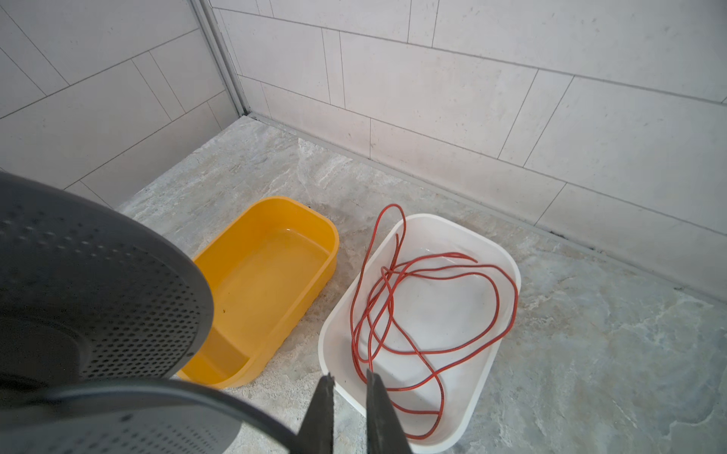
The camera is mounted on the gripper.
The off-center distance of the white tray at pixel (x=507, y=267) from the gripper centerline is 7.8 in right.
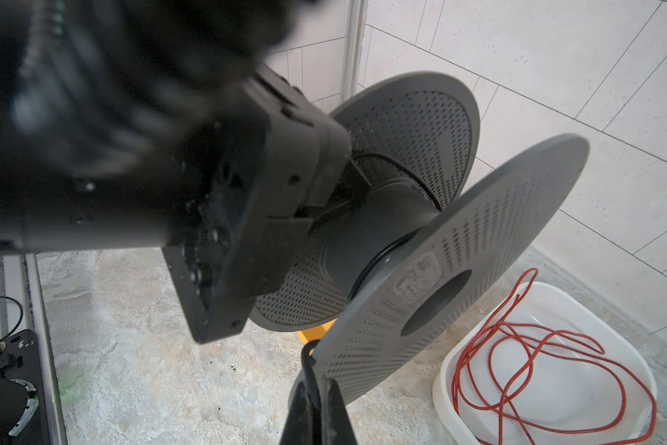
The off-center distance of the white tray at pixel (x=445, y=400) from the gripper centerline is 5.5 in right.
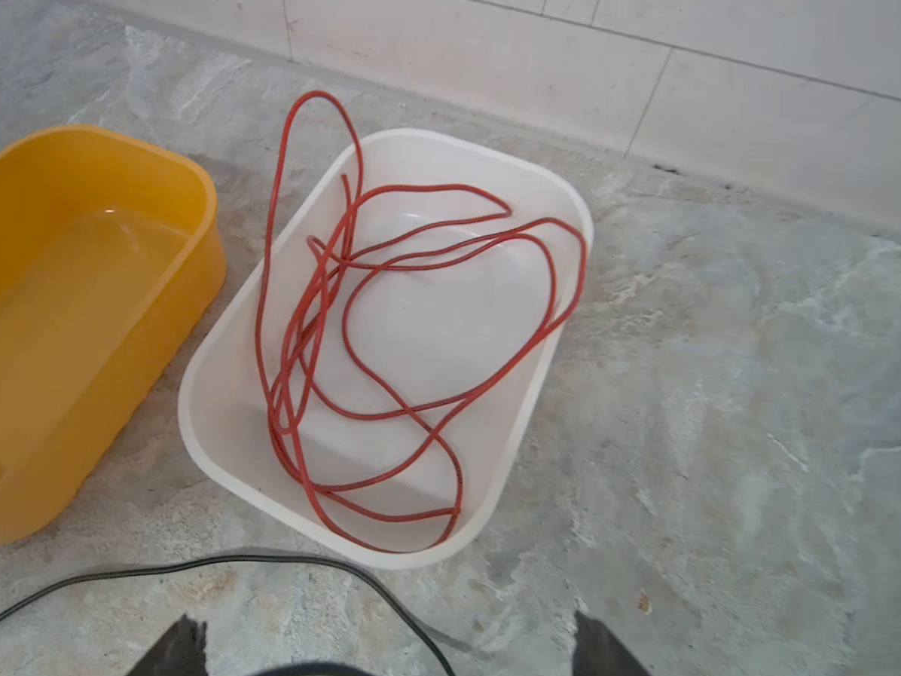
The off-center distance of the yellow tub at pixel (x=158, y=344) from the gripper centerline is 5.1 in left.
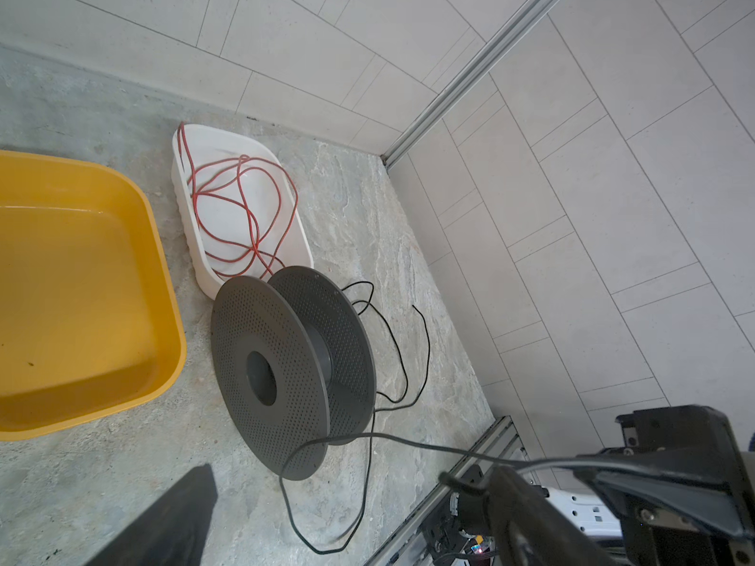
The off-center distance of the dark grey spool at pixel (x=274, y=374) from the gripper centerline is 2.7 in left.
